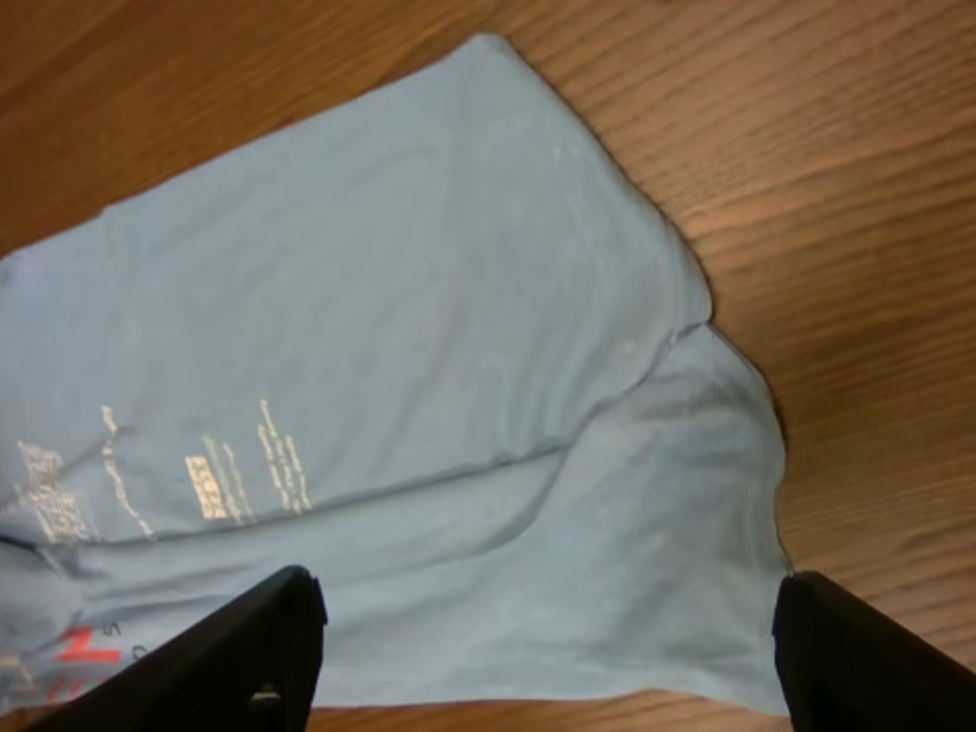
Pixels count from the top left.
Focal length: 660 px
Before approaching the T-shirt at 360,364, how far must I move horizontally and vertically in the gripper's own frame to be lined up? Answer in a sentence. The alignment correction needed for the T-shirt at 360,364 in the gripper's own frame is 0.101 m to the left and 0.075 m down.
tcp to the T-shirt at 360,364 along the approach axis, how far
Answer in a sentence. Moving straight along its axis, the tool tip reaches the level of the T-shirt at 360,364 after 0.247 m.
